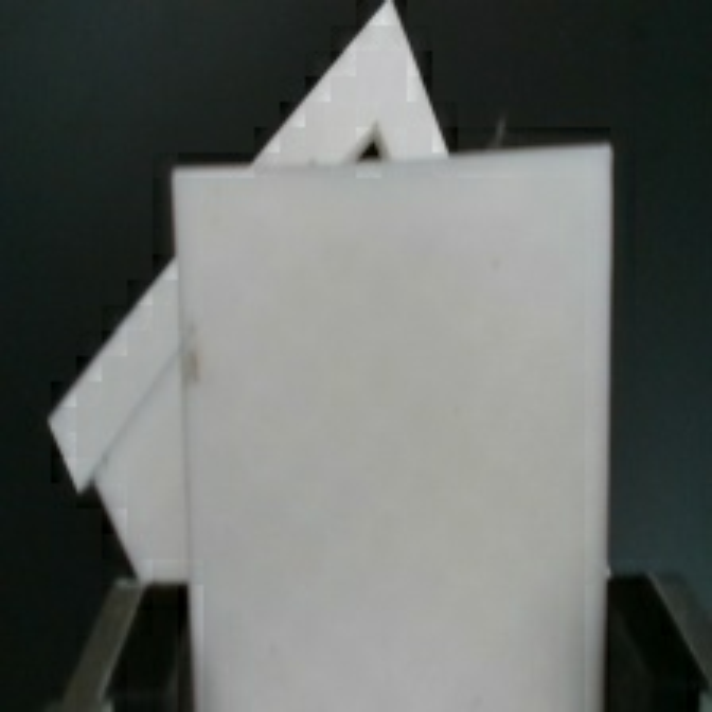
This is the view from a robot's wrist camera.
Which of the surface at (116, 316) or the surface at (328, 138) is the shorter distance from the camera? The surface at (328, 138)
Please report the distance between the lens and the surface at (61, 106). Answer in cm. 23.2 centimetres
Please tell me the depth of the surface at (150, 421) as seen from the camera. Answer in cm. 20.9 centimetres
